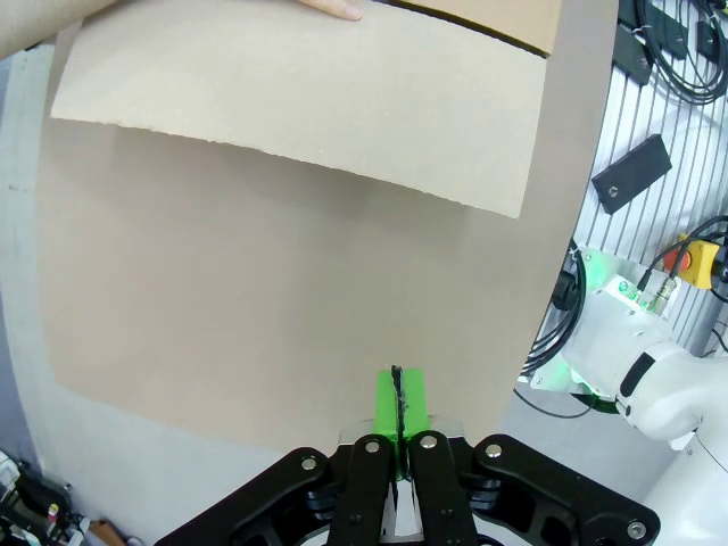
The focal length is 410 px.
* **depth order the spot at [539, 184] vs the spot at [605, 287] - farther:** spot at [605, 287]
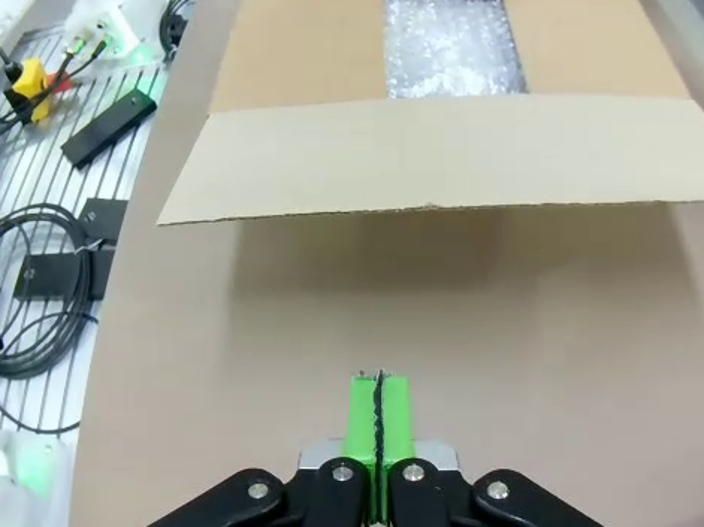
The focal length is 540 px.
* **depth order the spot at [8, 61] vs the spot at [679, 332] - farther:** spot at [8, 61]
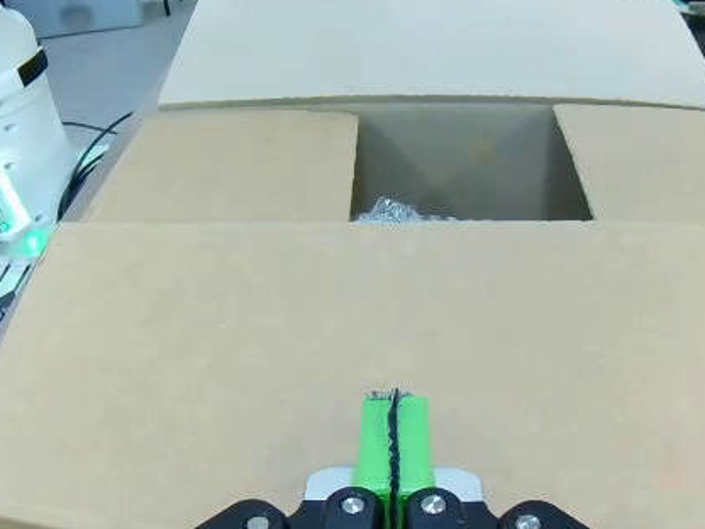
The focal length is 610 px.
* **depth order the spot at [634, 375] vs the spot at [180, 143] - farther:** spot at [180, 143]
